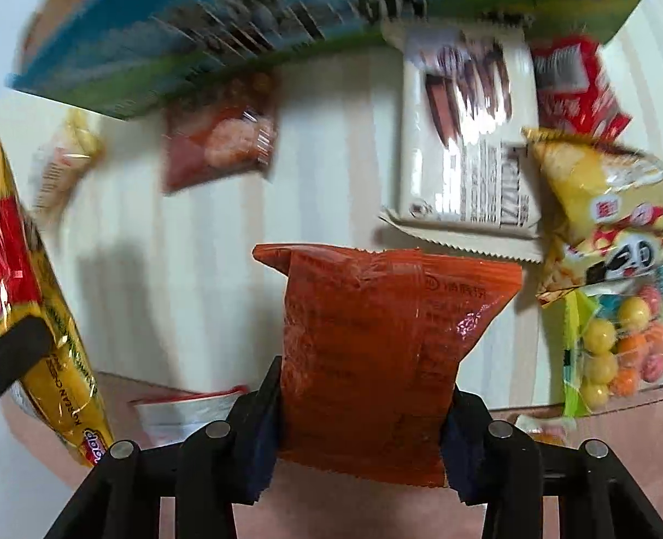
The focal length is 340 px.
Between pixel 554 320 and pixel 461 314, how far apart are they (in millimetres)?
83

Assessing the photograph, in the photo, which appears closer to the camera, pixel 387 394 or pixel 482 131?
pixel 387 394

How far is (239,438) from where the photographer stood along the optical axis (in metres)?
0.07

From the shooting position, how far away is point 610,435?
0.12 meters

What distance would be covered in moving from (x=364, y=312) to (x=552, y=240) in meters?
0.10

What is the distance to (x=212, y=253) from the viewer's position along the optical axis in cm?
17.4

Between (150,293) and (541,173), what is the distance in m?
0.22

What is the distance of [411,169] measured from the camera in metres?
0.14

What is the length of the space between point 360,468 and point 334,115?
147 mm

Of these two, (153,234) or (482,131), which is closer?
(482,131)

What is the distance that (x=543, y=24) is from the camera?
9.9cm

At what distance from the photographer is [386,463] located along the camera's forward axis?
89 mm

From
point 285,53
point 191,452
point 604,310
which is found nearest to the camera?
point 191,452

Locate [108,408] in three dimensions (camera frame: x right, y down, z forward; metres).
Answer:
(-0.195, 0.116, 0.225)

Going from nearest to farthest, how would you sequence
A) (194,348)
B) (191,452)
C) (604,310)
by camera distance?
(191,452) < (604,310) < (194,348)

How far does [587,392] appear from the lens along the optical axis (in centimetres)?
11.8

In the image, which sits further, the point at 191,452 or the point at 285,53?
the point at 285,53

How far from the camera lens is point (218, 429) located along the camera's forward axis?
7.3 centimetres

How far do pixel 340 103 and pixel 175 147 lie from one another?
0.328 ft

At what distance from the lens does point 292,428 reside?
0.297 ft

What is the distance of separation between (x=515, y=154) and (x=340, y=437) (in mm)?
130

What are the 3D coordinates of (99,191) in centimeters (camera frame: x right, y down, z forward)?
(-17.8, -6.0, 20.7)

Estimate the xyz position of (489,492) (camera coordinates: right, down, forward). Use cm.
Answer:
(3.4, 5.0, 5.7)
